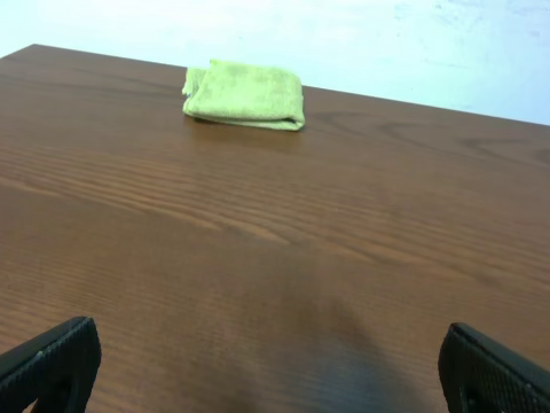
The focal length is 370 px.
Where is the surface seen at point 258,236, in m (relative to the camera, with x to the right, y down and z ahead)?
(-0.015, 0.027, 0.330)

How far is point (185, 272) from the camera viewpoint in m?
0.29

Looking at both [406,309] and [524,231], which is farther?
[524,231]

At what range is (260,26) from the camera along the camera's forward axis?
1.902 feet

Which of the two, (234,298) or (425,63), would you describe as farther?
(425,63)

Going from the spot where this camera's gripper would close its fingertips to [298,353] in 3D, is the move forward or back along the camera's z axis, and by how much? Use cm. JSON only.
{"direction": "forward", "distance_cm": 15.4}

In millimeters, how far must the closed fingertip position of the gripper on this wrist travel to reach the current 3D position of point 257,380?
158

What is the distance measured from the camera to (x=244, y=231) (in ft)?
1.09

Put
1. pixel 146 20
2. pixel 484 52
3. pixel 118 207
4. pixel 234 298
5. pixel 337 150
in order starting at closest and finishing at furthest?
1. pixel 234 298
2. pixel 118 207
3. pixel 337 150
4. pixel 484 52
5. pixel 146 20

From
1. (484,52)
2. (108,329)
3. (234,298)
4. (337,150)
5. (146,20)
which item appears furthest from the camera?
(146,20)

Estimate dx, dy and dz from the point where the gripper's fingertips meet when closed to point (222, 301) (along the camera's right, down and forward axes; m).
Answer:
(-0.036, 0.036, 0.181)

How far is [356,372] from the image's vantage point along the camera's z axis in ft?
0.80

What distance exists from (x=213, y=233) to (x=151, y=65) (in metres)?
0.41

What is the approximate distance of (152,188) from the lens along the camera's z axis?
368mm

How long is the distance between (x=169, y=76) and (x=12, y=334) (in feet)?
1.47

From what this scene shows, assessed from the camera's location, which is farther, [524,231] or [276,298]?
[524,231]

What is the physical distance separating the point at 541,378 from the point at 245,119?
1.441ft

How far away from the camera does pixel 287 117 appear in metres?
0.46

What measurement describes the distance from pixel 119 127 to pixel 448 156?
16.10 inches

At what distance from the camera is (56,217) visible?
32.6 cm

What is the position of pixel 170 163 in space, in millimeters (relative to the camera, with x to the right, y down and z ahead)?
(-114, -47, 403)

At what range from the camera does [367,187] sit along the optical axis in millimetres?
401

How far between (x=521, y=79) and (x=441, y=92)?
4.35 inches

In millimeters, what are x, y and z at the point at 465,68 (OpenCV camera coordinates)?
(287, -208, 563)

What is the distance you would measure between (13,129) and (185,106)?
0.20 metres

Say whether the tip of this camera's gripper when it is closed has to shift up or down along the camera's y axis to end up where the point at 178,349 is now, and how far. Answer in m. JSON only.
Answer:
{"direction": "down", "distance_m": 0.060}

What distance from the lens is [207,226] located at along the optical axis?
33.4cm
